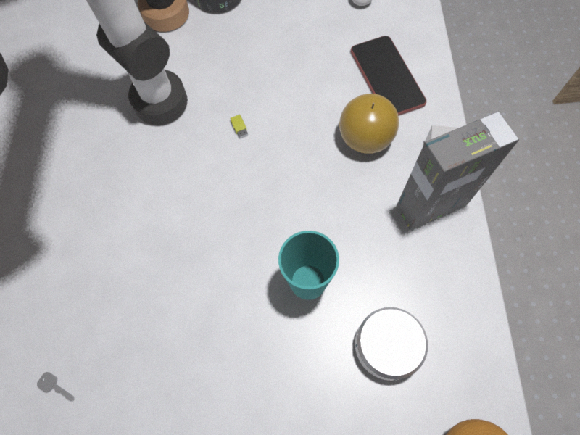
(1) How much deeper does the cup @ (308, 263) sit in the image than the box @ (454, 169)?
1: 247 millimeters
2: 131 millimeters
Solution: 2
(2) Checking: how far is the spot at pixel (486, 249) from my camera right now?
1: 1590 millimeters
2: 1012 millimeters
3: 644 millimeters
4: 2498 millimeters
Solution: 3
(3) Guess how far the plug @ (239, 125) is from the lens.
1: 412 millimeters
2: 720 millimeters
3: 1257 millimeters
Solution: 2
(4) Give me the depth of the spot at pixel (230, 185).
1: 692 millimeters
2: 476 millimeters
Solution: 1
